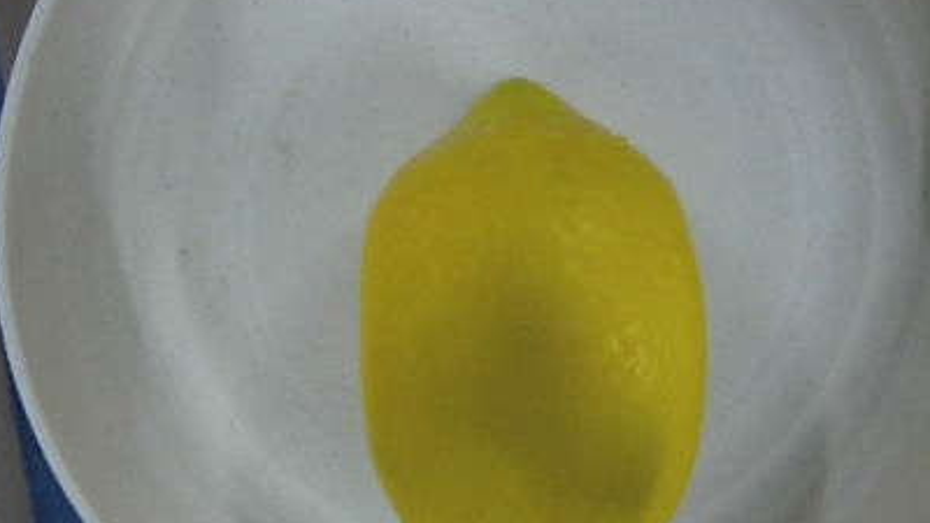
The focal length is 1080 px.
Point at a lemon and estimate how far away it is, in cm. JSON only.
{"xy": [533, 321], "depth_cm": 16.3}
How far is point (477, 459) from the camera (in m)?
0.171
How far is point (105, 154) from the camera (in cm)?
20.4
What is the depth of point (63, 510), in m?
0.227
